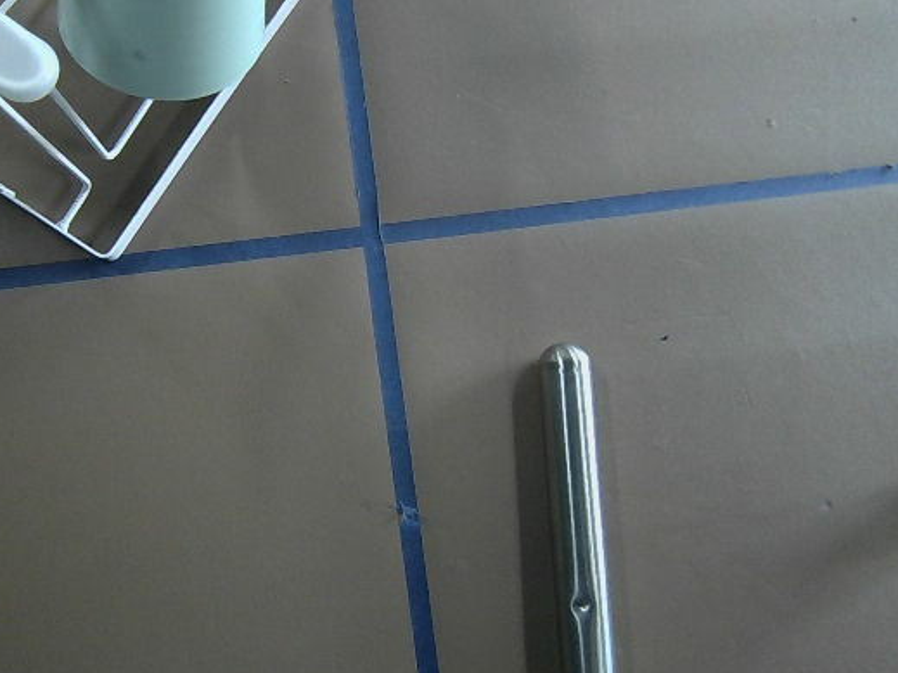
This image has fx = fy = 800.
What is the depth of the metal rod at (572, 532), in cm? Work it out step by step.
Actual size ≈ 2.2 cm
Edges: (554, 534), (602, 530)
Size in the image = √((602 − 554)² + (534 − 530)²) = 48 px
Distance from the camera = focal length × actual size ÷ size in the image = 800 × 2.2 ÷ 48 = 36.7 cm
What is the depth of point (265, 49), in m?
0.39
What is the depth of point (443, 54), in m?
0.39
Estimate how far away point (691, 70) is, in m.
0.40
